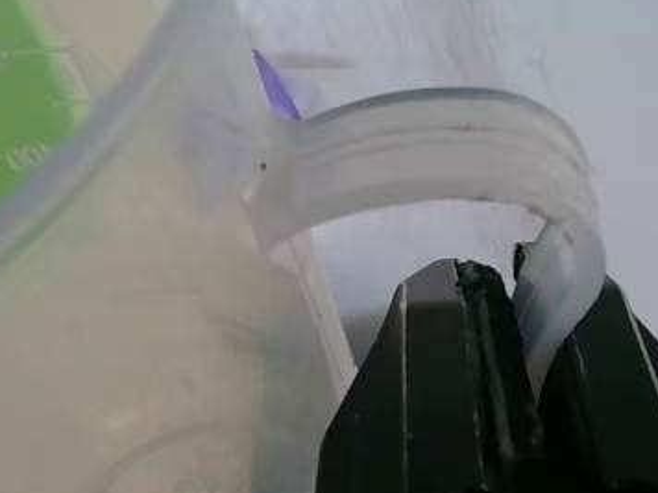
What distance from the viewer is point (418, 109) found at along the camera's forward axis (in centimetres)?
6.8

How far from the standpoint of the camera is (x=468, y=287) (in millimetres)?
73

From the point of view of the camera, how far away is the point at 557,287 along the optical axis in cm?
6.6

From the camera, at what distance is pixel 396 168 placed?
68 mm

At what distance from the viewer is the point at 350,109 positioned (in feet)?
0.23

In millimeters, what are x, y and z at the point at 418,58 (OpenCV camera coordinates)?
(58, -120, 472)

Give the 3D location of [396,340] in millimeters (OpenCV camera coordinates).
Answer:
(6, 9, 68)

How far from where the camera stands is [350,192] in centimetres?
6.9

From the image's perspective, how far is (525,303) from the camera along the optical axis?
0.227 feet

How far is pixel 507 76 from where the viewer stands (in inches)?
18.30

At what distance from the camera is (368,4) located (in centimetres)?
46.2

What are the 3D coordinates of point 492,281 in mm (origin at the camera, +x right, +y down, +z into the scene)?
(17, 4, 74)

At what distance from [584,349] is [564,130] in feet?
0.07

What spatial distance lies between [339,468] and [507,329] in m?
0.02

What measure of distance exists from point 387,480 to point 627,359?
25 millimetres

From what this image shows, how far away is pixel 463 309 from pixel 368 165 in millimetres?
17
